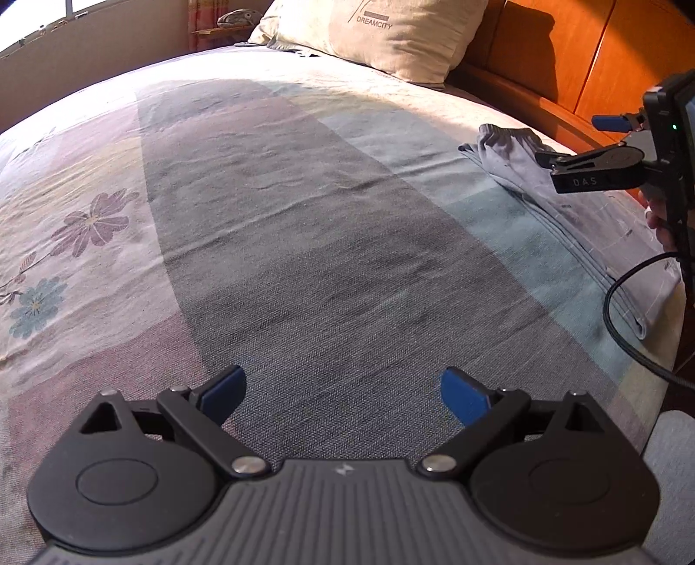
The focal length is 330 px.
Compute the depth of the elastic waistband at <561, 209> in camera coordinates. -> 297 millimetres
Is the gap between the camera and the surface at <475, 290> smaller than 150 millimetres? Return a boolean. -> false
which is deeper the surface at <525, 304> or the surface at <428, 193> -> the surface at <428, 193>
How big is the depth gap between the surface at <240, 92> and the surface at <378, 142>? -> 110 millimetres
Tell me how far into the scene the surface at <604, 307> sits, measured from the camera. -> 234 millimetres
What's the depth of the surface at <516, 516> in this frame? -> 41 millimetres
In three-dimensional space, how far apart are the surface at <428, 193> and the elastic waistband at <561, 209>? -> 160 millimetres
